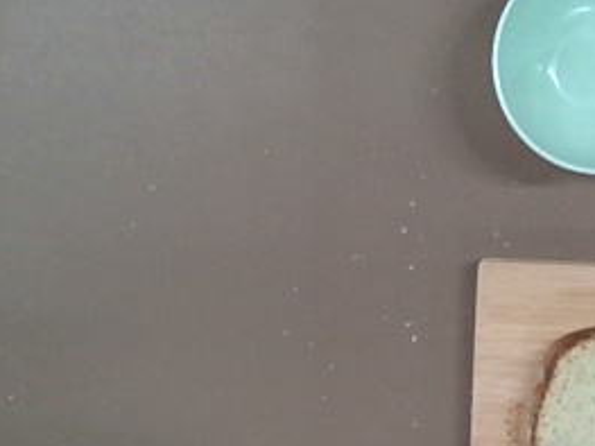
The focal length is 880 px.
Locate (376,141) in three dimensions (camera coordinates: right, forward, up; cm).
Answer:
(4.9, 53.4, 4.8)

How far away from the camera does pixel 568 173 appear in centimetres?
51.0

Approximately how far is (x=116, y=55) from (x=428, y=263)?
0.225 m

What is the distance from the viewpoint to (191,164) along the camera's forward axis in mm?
562

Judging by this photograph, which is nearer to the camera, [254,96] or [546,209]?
[546,209]

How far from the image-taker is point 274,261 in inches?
21.89

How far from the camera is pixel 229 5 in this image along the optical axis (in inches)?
21.52

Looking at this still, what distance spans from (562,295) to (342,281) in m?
0.135

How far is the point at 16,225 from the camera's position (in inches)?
23.29

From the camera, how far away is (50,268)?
0.590 metres

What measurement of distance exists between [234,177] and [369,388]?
0.508 feet

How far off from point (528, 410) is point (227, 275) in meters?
0.205

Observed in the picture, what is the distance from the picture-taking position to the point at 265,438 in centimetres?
56.9

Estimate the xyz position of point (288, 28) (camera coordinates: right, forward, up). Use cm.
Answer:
(-0.3, 53.9, 11.4)

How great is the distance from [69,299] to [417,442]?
23.9 centimetres

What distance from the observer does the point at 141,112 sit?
0.565 meters

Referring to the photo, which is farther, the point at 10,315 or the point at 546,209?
the point at 10,315

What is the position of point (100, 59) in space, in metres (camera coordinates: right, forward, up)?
(-0.114, 0.568, 0.096)

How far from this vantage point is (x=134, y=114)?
56.7cm

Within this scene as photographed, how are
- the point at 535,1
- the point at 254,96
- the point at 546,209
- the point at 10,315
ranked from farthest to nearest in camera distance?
the point at 10,315, the point at 254,96, the point at 546,209, the point at 535,1

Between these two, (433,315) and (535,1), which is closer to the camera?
(535,1)

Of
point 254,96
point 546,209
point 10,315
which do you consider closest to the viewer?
point 546,209

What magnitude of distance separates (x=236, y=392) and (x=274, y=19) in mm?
231
